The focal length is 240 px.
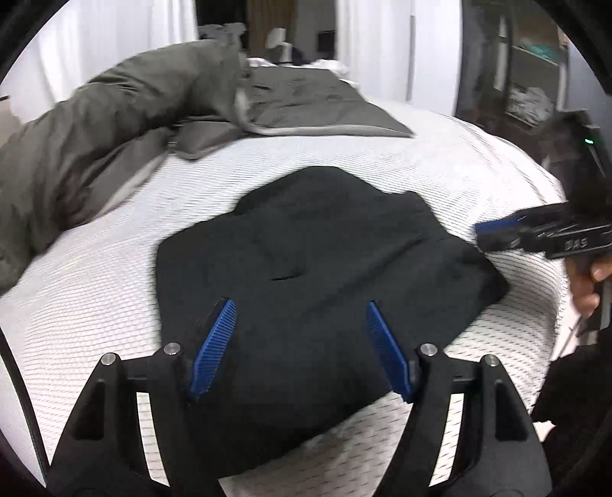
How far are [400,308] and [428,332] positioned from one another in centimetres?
3.6

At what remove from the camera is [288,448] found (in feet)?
0.394

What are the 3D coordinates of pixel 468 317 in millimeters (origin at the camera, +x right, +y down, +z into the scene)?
(166, 69, 181)

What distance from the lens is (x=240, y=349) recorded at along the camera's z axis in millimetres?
171

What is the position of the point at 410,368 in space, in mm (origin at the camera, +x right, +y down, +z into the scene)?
(37, 40, 65)

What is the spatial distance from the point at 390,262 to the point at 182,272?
8.48 inches

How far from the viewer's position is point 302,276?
220 mm

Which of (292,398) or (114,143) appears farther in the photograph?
(114,143)

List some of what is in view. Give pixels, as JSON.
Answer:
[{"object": "white honeycomb-patterned mattress", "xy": [77, 287]}, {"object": "rumpled grey duvet", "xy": [96, 126]}]

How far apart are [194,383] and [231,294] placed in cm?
14.9

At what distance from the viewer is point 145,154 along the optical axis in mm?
474

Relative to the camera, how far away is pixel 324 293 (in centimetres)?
20.6

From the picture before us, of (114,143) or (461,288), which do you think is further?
(114,143)

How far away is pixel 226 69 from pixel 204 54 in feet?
0.302

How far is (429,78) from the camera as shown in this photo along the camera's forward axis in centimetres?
144.3

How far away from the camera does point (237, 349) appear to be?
0.171m

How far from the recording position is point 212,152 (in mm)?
550

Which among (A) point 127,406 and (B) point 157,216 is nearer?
(A) point 127,406
